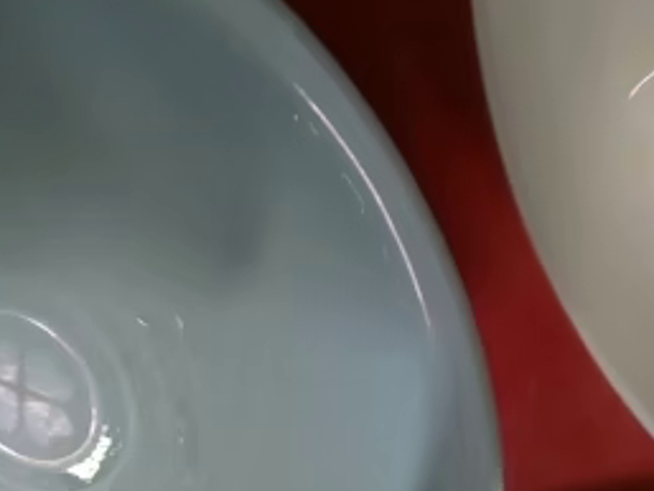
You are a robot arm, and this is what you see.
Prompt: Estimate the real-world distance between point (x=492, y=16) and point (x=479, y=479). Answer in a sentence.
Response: It's about 7.3 cm.

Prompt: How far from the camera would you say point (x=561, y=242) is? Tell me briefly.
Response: Maybe 9.5 cm.

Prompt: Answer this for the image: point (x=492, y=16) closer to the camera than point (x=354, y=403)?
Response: yes

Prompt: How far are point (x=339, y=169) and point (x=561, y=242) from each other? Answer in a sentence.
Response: It comes to 3.9 cm.

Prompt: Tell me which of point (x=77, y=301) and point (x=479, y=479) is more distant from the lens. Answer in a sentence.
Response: I think point (x=77, y=301).

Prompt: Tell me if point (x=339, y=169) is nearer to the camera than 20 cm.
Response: yes

